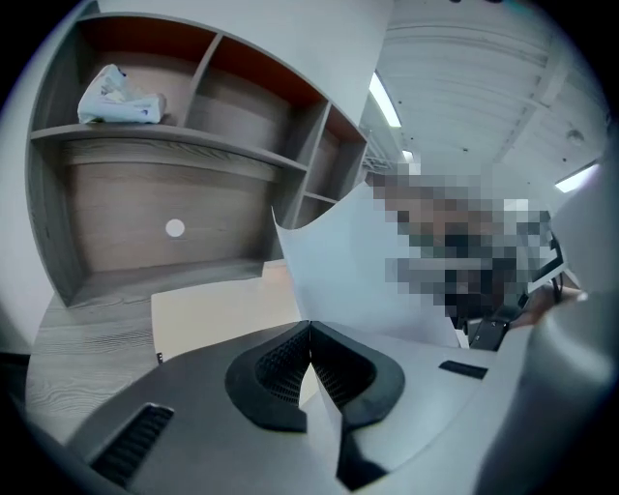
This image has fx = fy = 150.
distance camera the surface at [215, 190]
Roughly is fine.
about 347 mm

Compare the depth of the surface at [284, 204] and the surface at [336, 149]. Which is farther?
the surface at [336, 149]

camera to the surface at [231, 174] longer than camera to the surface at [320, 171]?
no

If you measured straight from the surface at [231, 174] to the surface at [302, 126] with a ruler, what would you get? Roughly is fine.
about 256 mm

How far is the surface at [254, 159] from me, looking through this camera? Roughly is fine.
about 362 mm

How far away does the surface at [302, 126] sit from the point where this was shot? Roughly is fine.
about 364 mm

